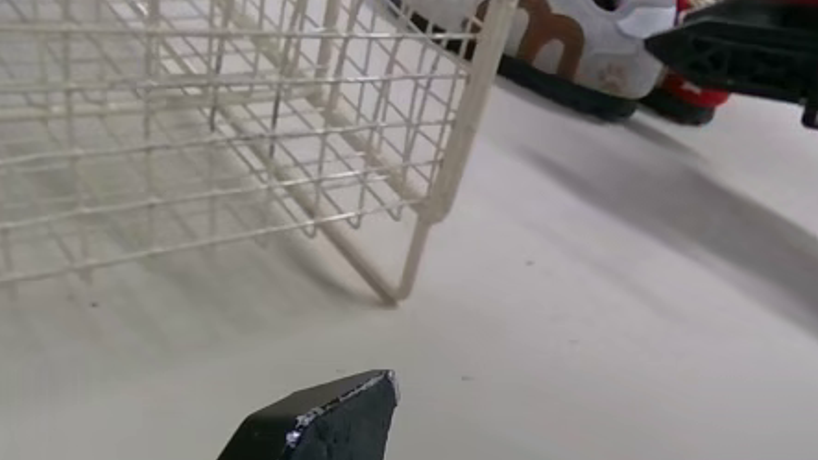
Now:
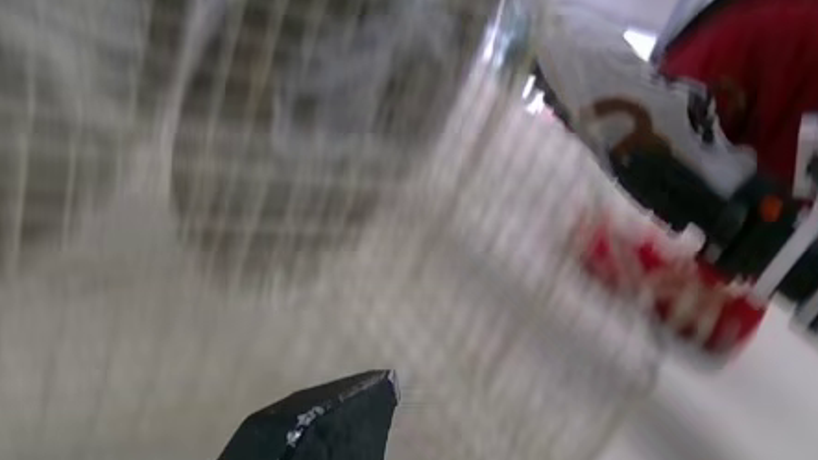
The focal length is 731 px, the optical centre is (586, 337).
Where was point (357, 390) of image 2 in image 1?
on the gripper
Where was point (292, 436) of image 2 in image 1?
on the gripper
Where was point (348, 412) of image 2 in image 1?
on the gripper
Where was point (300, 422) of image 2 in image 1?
on the gripper
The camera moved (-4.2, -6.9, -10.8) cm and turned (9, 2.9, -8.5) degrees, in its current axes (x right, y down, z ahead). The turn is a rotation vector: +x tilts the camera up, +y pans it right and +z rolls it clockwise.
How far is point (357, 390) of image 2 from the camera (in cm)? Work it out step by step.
In image 1: it moves with the camera, so can't triangulate
Depth by eye: about 8.8 cm
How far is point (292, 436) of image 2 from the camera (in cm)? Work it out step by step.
In image 1: it moves with the camera, so can't triangulate
Depth by eye: about 7.1 cm
